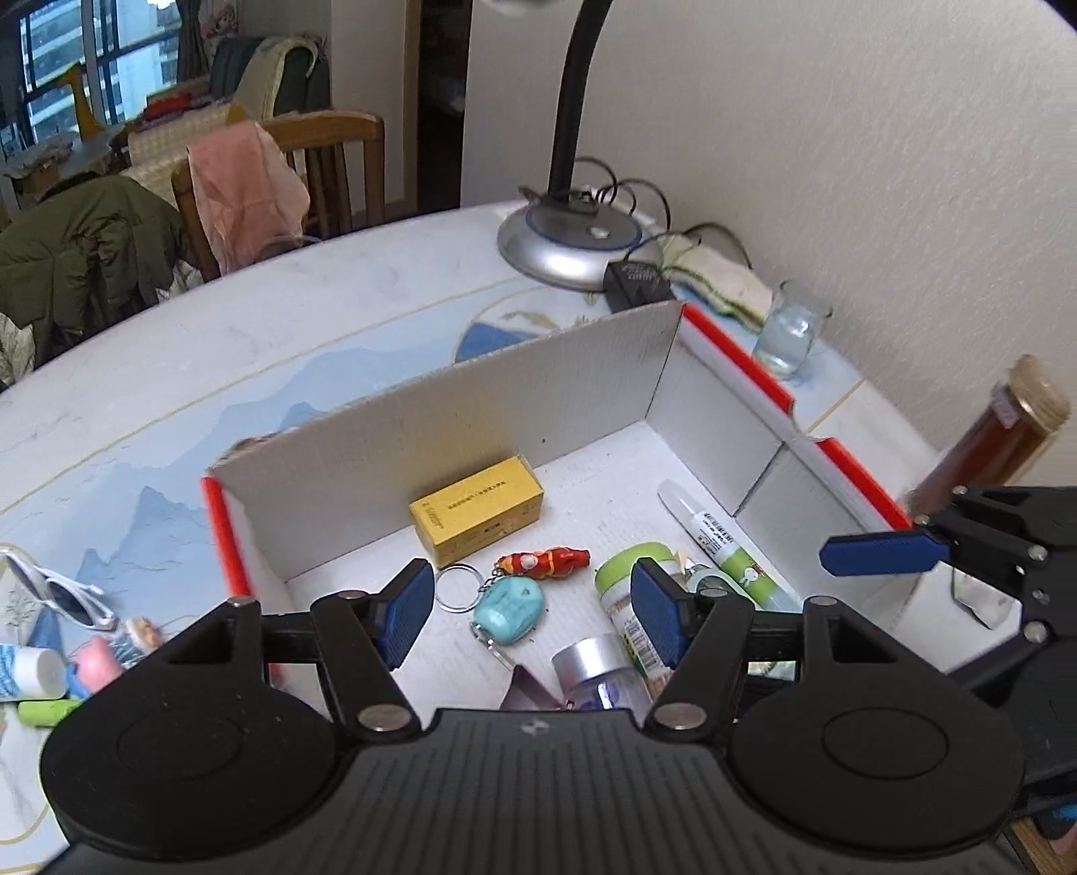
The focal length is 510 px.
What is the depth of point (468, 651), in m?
0.252
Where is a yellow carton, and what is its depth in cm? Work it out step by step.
Location: (469, 515)
Opposite edges: (420, 538), (538, 483)
Size in pixels = sqrt((538 - 420)**2 + (538 - 483)**2) = 130 px
Real size ~ 7.3 cm
Depth = focal length * real size / size in pixels = 510 * 7.3 / 130 = 28.6 cm
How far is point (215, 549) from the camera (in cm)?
26.9
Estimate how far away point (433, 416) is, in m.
0.244
